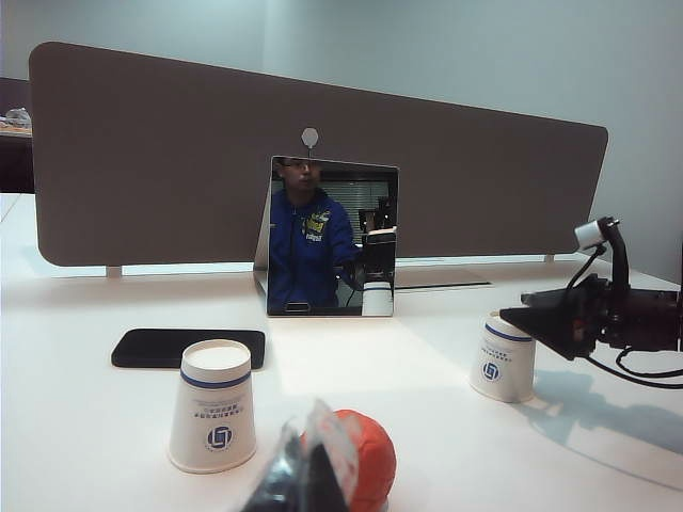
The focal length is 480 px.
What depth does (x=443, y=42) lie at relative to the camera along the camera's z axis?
234.8cm

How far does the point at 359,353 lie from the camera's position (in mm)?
615

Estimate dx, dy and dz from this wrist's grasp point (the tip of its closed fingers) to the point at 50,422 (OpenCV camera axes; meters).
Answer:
(-0.250, 0.105, 0.325)

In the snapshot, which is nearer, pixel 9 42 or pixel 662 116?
pixel 662 116

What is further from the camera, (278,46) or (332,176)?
(278,46)

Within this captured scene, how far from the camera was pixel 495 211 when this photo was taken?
110.3 cm

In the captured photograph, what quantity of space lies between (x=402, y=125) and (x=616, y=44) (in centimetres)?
91.5

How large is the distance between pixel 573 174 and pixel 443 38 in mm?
1462

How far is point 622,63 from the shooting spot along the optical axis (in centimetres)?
139.9

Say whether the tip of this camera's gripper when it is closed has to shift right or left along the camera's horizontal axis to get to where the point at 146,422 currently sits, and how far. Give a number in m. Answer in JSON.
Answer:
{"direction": "left", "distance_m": 0.173}

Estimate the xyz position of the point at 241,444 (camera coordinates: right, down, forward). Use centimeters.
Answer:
(-8.8, 15.1, 39.4)

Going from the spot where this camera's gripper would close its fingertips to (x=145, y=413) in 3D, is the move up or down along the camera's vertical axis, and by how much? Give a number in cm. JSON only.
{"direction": "down", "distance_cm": 10.6}

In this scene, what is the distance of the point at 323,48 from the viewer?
3.676 metres

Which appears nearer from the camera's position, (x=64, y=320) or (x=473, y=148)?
(x=64, y=320)

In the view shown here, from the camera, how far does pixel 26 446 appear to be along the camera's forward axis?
389 millimetres

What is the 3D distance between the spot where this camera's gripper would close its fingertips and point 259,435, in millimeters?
370

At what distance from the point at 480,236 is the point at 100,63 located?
0.806 meters

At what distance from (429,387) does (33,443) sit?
38.2 cm

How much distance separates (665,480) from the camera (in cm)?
43.8

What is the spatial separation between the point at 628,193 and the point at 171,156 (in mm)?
1246

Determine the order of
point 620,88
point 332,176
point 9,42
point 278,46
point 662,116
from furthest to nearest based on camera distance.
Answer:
point 278,46
point 9,42
point 620,88
point 662,116
point 332,176

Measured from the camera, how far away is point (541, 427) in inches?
19.74

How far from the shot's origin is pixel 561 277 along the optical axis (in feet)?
3.591

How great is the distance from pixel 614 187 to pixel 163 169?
4.147 ft

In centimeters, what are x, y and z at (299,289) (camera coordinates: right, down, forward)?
(-7.5, 4.7, 70.8)

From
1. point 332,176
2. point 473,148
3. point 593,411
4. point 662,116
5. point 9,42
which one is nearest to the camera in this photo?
point 593,411

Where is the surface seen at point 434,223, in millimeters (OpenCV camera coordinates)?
(180, -73, 1036)
